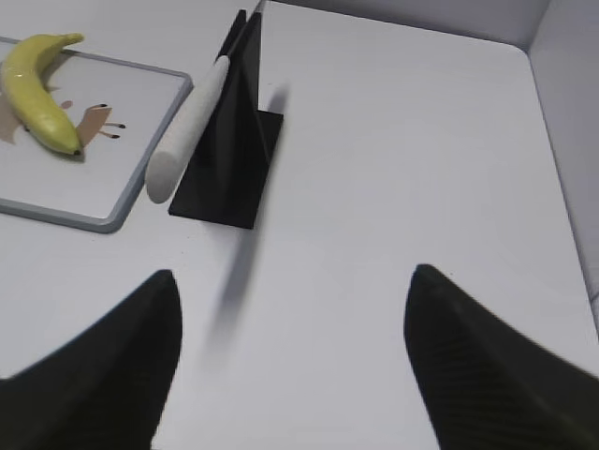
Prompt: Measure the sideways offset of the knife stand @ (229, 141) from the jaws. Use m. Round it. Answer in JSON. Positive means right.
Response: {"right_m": -0.05}

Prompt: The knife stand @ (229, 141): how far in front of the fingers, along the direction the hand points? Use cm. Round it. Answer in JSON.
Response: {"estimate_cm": 27}

